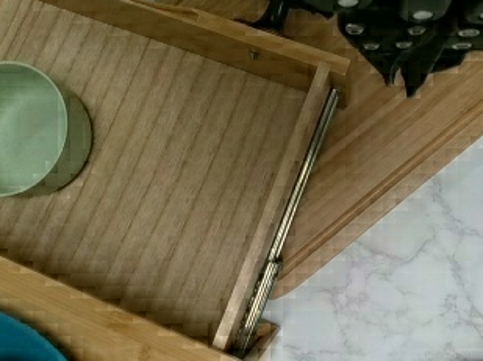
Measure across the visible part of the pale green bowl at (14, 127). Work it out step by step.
Actual size ≈ 10.5 cm
Edge pixels: (31, 66), (31, 193)
Apparent size = 193 − 66 = 127 px
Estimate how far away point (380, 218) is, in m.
0.430
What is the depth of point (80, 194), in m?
0.438
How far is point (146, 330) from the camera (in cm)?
31.8
